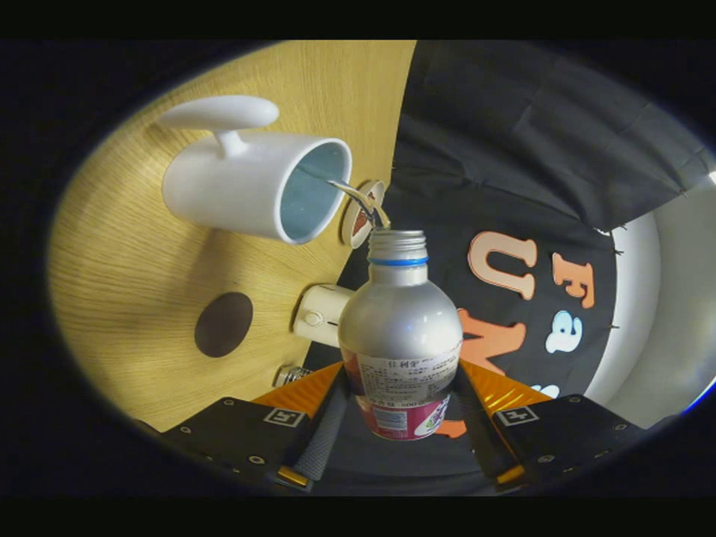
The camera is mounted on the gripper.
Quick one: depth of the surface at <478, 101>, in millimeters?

458 mm

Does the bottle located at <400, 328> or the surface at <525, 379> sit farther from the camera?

the surface at <525, 379>

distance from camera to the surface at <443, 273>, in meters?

0.853 m

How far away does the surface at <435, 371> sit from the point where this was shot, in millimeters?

103 mm

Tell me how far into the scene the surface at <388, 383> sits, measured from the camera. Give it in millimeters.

105 mm

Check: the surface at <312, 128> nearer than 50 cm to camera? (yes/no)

yes

